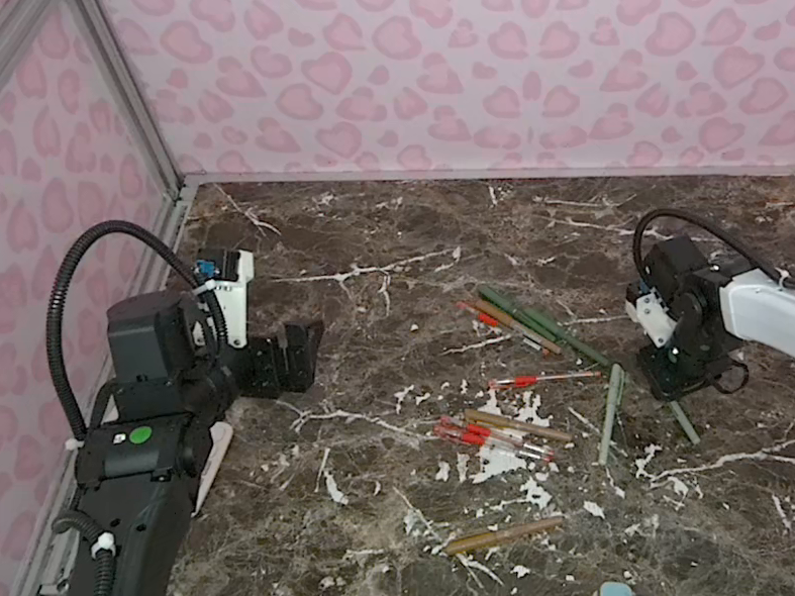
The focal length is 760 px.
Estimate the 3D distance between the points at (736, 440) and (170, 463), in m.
0.675
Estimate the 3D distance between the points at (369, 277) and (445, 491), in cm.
34.3
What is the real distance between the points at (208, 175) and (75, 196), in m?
0.260
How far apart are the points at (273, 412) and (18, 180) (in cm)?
41.4
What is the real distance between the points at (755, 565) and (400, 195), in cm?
71.9
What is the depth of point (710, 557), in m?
0.850
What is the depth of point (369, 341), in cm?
104.0
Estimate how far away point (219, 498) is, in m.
0.896
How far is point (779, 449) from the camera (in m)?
0.936
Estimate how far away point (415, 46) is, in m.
1.087
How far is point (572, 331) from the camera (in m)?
1.043
